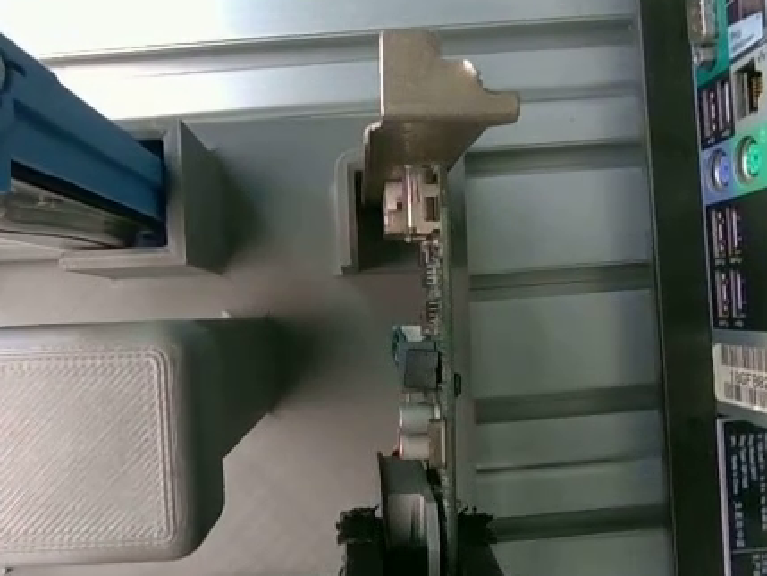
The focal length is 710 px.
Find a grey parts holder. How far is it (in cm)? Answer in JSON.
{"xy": [106, 424], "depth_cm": 8.1}
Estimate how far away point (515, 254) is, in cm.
22.9
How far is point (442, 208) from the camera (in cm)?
14.3
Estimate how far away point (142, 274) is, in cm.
21.1
